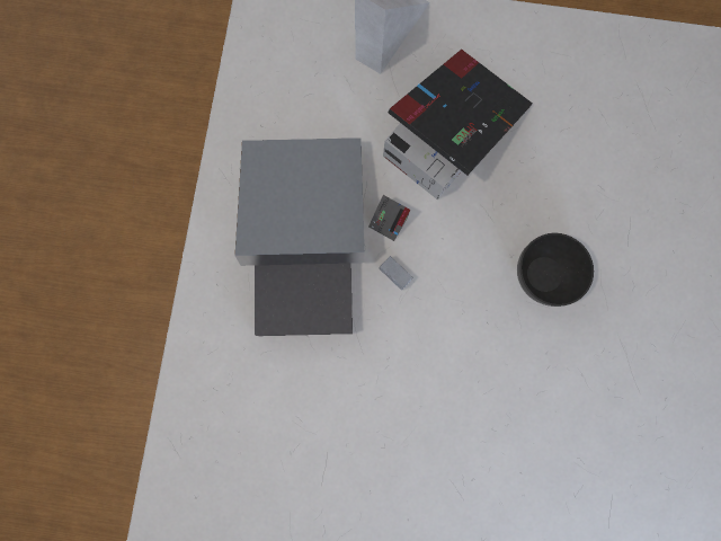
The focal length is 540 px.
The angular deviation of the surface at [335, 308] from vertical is 90 degrees.
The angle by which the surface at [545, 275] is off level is 0 degrees.
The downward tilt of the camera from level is 81 degrees.
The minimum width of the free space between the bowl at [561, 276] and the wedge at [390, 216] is 6.6 inches.
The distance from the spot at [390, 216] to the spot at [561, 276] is 10.5 inches.
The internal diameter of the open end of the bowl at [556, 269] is 3.8 inches.
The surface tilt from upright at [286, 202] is 78 degrees.
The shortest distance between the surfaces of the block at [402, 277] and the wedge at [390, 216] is 1.1 inches.
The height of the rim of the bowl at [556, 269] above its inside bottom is 1.9 inches.
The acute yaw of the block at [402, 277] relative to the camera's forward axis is 47 degrees.
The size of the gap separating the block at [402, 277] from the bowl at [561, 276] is 5.7 inches.
